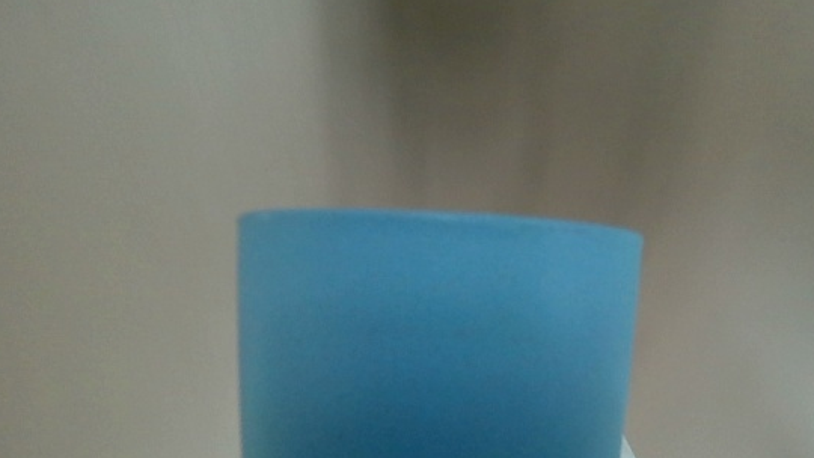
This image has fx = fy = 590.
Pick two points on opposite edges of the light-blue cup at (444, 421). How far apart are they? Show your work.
Real span ≈ 6.8 cm
Opposite edges: (241, 421), (623, 421)
Span in pixels = 623 - 241 = 382 px
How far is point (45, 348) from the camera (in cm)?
39.4
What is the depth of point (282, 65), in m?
0.331
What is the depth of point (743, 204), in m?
0.466
